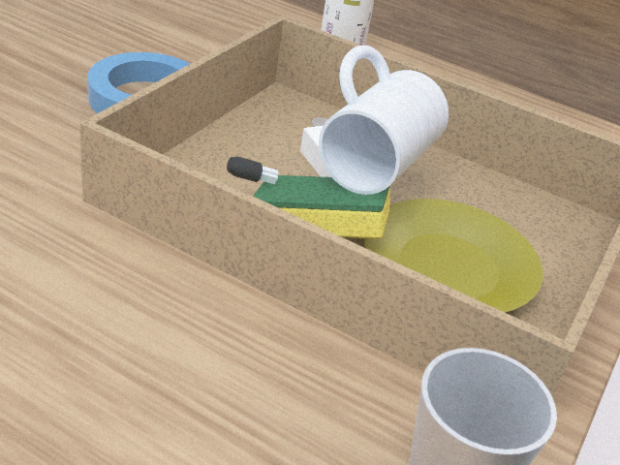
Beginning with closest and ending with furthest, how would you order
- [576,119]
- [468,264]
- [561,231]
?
[468,264] → [561,231] → [576,119]

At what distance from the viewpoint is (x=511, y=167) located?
2.615 feet

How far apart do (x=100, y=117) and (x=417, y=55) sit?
48.0 cm

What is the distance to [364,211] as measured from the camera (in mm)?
627

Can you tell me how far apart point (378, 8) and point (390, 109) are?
0.62 m

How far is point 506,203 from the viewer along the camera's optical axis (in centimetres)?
76.3

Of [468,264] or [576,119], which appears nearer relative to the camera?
[468,264]

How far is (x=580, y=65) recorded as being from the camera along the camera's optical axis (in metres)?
1.08

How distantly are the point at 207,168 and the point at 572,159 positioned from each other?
0.34m

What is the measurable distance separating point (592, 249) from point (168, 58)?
463 millimetres

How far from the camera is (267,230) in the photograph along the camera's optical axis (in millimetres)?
590

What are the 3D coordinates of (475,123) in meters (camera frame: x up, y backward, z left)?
(0.106, -0.794, -0.160)

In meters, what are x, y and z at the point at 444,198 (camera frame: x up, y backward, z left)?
(0.032, -0.756, -0.124)

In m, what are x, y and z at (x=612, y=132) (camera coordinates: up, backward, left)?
(0.112, -0.914, -0.339)

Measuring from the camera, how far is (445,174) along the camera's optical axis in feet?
2.59

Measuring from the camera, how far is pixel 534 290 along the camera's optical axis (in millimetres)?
639

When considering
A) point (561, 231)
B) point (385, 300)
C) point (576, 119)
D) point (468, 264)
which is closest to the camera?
point (385, 300)

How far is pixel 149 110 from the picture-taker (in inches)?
27.59

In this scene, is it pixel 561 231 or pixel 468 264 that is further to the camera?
pixel 561 231

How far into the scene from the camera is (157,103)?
70.6 cm

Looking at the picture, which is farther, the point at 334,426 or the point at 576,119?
the point at 576,119

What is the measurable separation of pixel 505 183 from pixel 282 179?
0.777 feet

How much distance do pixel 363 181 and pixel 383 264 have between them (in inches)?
4.91
